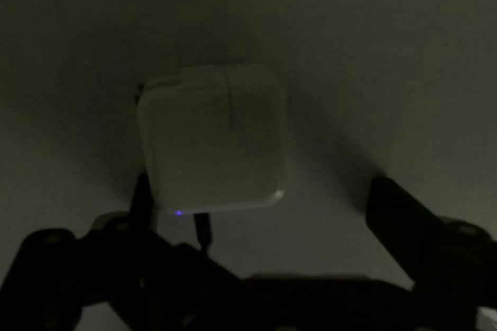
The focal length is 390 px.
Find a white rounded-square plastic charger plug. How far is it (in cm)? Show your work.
Position in the image: (215, 141)
Edges: (141, 146), (286, 131)
Size in pixels = √((286 − 141)² + (146 − 131)²) = 146 px
Physical size ≈ 4.4 cm
Distance = focal length × physical size ÷ size in pixels = 390 × 4.4 ÷ 146 = 11.8 cm
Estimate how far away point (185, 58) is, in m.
0.136
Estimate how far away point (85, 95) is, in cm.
14.1
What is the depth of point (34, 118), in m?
0.144
